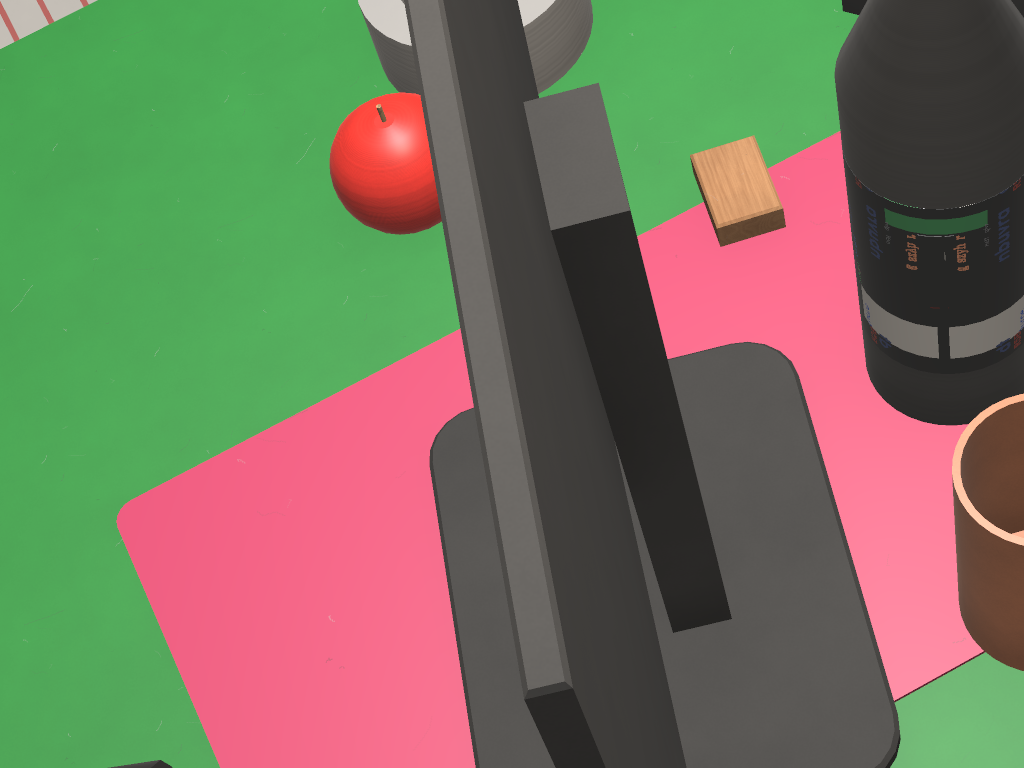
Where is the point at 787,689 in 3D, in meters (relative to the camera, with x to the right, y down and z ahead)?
(0.111, 0.123, 0.812)

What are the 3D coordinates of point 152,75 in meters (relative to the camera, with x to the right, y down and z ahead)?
(-0.197, -0.169, 1.105)

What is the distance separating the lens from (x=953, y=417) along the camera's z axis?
87.1 centimetres

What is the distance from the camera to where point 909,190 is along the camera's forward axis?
751 millimetres

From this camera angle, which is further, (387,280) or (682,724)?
(387,280)

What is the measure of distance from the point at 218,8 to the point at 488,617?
43.5 centimetres

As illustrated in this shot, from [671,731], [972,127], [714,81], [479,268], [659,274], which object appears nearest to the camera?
[479,268]

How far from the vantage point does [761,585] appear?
2.758ft

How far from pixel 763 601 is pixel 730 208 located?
0.205 meters

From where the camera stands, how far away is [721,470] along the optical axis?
876mm

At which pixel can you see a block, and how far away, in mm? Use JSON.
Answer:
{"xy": [737, 191], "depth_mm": 952}

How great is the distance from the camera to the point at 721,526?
860mm

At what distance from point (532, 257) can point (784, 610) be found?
0.362 m

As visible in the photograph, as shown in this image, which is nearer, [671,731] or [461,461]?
[671,731]

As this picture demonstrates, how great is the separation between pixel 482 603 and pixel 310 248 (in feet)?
0.776

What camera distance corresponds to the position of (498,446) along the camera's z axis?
0.348 m

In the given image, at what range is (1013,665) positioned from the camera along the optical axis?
2.645 feet

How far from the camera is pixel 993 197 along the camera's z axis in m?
0.754
